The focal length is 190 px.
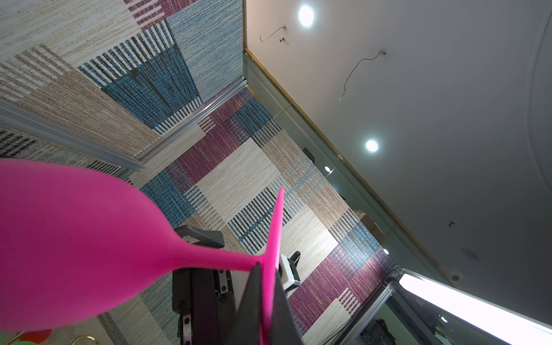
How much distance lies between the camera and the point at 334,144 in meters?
2.75

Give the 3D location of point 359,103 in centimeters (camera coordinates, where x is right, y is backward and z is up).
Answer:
(96.4, -196.3, 60.8)

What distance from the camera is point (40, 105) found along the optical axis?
1.373ft

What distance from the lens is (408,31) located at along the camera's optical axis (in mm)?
1285

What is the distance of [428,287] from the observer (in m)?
0.63

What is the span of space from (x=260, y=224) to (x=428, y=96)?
61.85 inches

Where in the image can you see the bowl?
(74, 245)

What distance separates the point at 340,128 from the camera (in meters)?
2.42

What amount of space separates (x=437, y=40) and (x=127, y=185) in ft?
5.77

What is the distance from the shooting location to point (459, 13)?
106.4cm

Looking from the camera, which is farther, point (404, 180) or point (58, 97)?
point (404, 180)

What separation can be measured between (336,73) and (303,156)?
150.4cm

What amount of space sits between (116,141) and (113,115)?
0.13 m

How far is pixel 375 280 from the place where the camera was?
31.16 inches

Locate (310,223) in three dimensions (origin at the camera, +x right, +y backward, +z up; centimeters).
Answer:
(19.0, -80.2, -21.9)

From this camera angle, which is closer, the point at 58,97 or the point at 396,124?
the point at 58,97

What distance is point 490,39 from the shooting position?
104.1 centimetres

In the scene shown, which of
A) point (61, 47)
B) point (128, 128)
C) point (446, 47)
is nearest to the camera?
point (61, 47)
